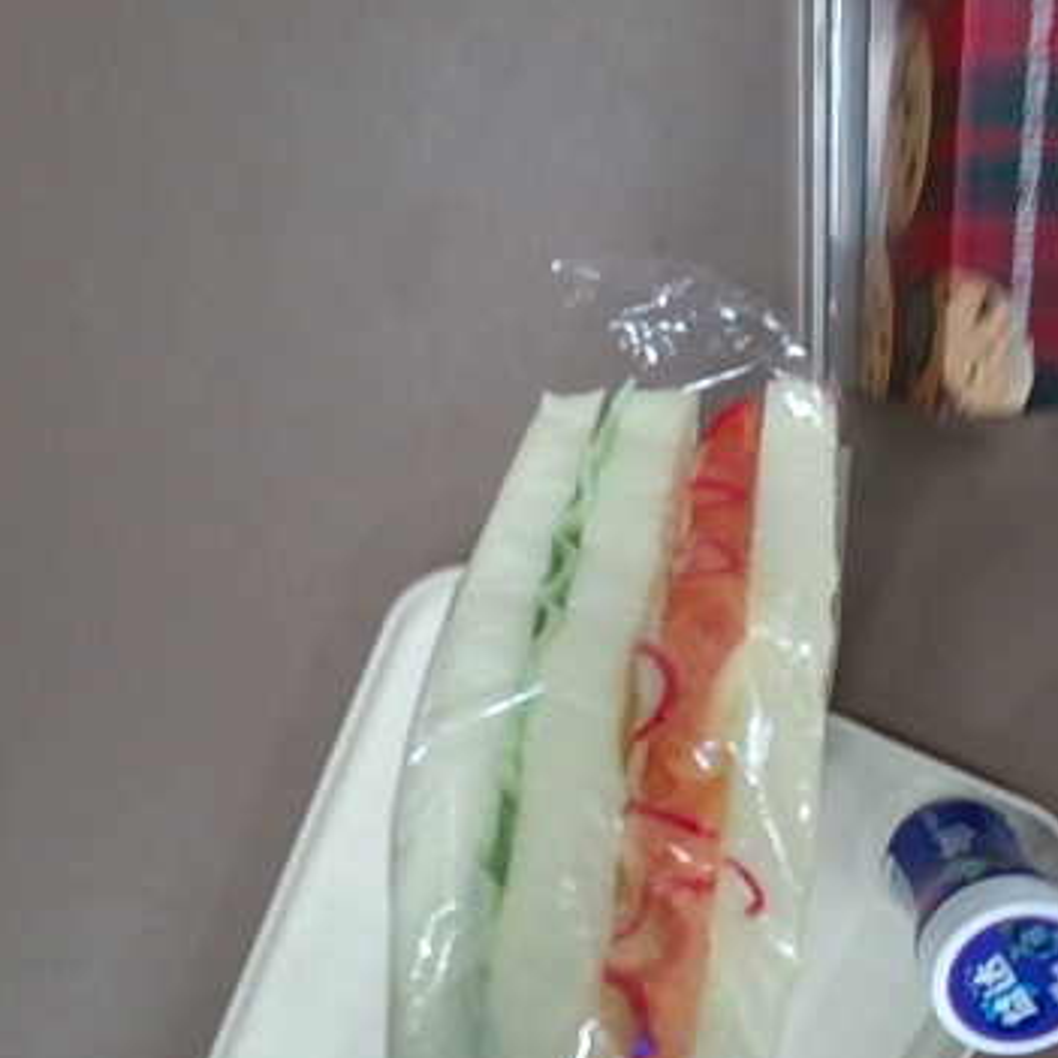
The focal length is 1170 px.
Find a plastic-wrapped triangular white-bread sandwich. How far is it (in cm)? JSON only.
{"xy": [604, 815], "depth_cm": 13.1}
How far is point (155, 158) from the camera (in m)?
0.348
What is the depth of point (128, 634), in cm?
39.7
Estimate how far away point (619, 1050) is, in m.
0.118
